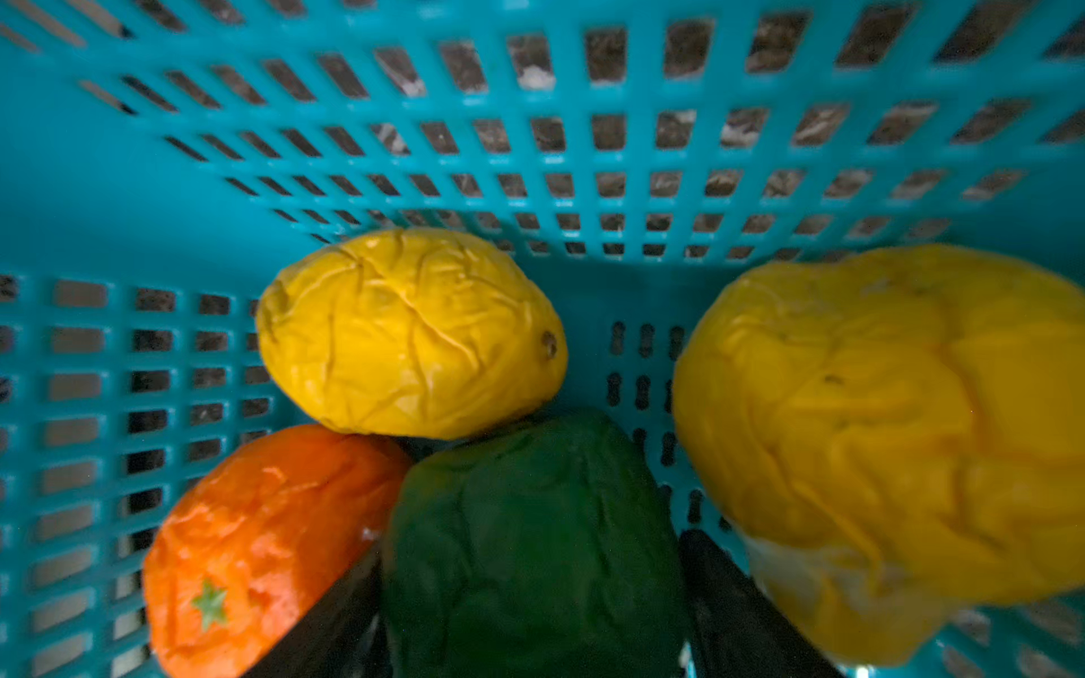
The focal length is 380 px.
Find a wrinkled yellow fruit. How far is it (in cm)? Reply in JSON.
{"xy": [412, 335], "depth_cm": 7.4}
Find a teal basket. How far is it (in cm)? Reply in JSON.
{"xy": [198, 135], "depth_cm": 8.1}
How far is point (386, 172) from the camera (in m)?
0.08
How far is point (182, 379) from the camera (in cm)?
11.2
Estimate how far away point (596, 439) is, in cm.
7.8
